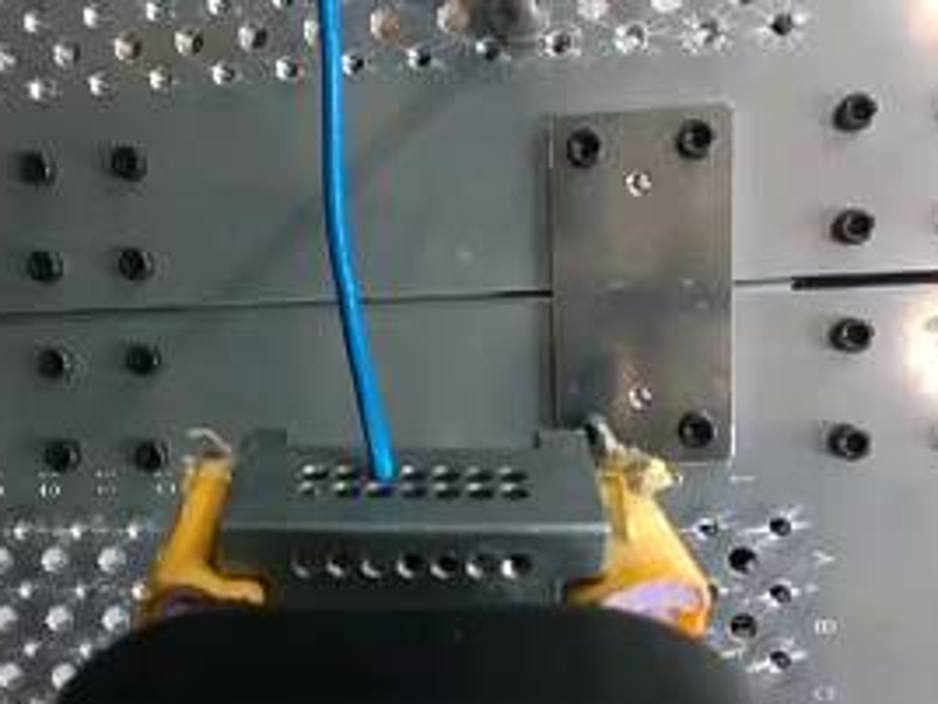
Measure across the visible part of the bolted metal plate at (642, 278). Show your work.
Real size ≈ 5.0 cm
Edges: (554, 283), (729, 283)
Size in the image = 729 − 554 = 175 px
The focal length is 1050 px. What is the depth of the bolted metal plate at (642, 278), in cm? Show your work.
Depth = focal length × real size / size in the image = 1050 × 5.0 / 175 = 30.0 cm
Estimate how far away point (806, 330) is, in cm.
30.6
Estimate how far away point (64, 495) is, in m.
0.349
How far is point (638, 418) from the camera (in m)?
0.314
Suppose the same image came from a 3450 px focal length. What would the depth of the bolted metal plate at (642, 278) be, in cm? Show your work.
Depth = focal length × real size / size in the image = 3450 × 5.0 / 175 = 98.6 cm
